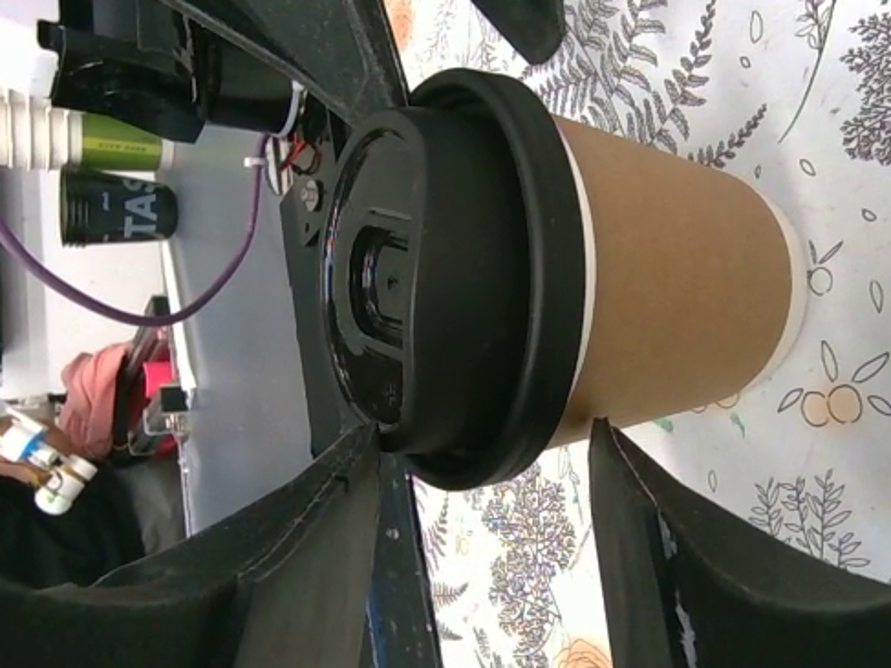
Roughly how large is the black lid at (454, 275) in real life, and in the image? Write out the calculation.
Real size ≈ 8.0 cm
Endpoints: (454, 72), (454, 487)
Size in the image = 487 − 72 = 415 px
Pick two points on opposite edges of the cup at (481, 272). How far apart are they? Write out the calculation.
Real size ≈ 10.7 cm
Endpoints: (325, 331), (735, 179)
Size in the image = √((735 − 325)² + (331 − 179)²) = 437 px
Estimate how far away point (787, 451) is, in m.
0.191
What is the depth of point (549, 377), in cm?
12.3
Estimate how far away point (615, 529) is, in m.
0.117
